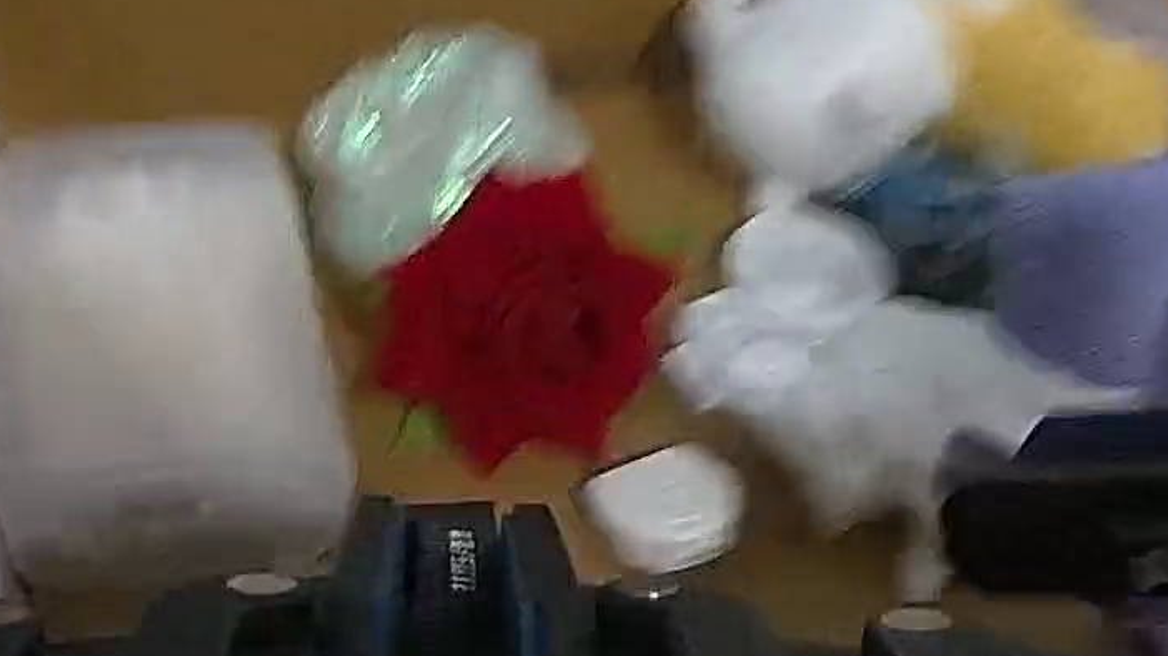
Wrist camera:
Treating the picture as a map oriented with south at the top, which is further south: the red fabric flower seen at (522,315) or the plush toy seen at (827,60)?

The plush toy.

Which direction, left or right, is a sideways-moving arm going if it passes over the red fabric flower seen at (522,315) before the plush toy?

Right.

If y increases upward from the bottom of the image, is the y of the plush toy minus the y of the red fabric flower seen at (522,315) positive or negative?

Positive.

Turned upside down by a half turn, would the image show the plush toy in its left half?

Yes.

